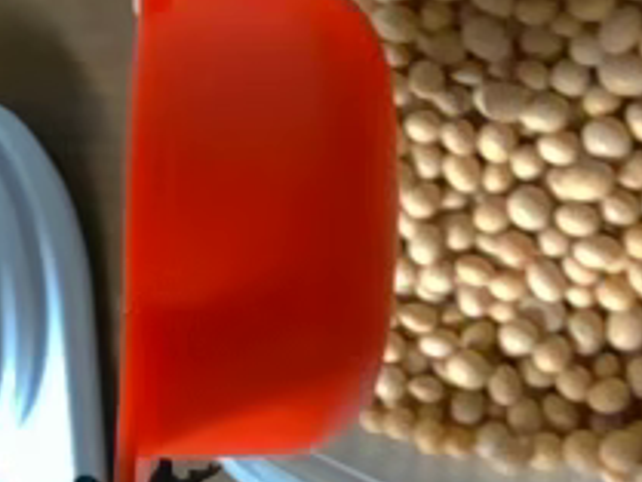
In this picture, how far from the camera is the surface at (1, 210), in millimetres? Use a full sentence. The surface at (1, 210) sits 344 millimetres from the camera.
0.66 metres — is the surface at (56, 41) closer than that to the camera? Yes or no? yes
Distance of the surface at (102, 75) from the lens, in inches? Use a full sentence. Seen from the camera, the surface at (102, 75) lies at a depth of 13.6 inches.
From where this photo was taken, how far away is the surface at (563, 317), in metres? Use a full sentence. In this image, the depth of the surface at (563, 317) is roughly 0.175 metres.
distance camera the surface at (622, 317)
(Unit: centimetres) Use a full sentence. In this image, the depth of the surface at (622, 317) is roughly 16.9 centimetres.
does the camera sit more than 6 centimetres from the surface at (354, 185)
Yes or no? yes
